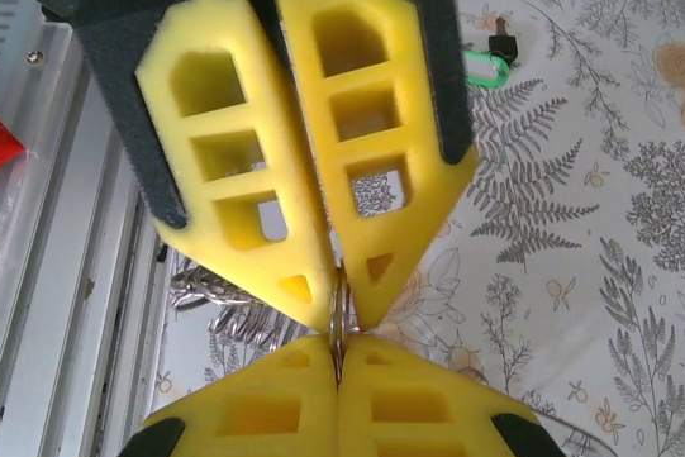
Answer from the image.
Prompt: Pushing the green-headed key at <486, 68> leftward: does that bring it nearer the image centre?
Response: Yes.

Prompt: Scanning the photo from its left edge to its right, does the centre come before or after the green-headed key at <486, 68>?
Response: Before.

